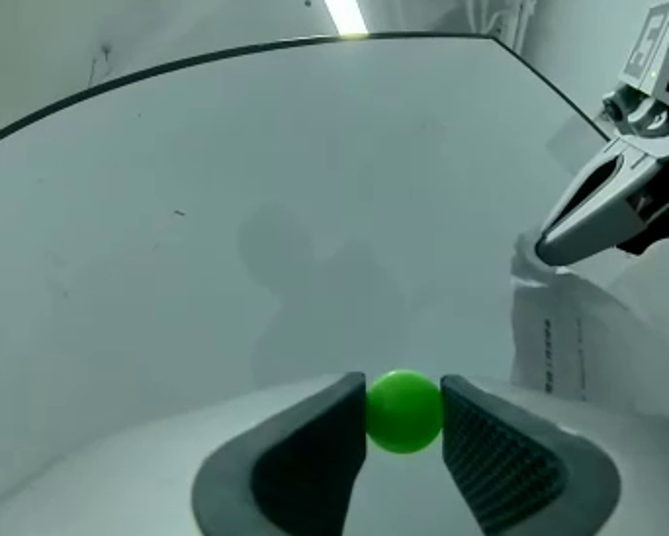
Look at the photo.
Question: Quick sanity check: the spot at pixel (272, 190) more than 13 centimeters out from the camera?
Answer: yes

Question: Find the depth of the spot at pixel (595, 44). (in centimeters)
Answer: Estimated at 154.6 centimeters.

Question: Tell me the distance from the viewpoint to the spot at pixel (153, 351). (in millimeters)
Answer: 222 millimeters or so.

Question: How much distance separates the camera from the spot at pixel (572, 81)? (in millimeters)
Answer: Its depth is about 2047 millimeters.

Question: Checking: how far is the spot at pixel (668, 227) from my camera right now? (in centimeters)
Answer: I'd estimate 12.1 centimeters.

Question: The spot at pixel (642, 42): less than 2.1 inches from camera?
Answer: no

